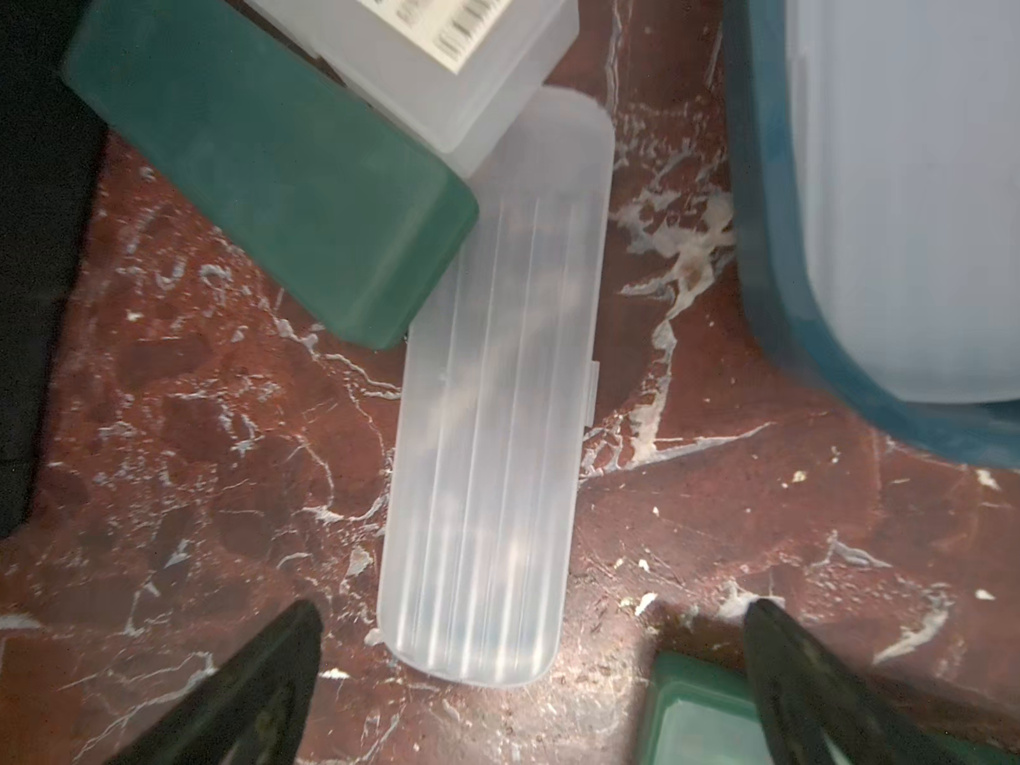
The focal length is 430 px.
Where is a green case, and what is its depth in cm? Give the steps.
Position in the image: (324, 192)
Opposite edges: (210, 219), (319, 72)
Apparent size = √((319 - 210)² + (219 - 72)²) = 183 px
Actual size ≈ 6.8 cm
Distance from the camera = focal length × actual size / apparent size = 430 × 6.8 / 183 = 16.0 cm
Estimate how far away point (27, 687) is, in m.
0.219
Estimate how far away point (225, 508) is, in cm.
20.5
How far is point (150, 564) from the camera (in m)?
0.210
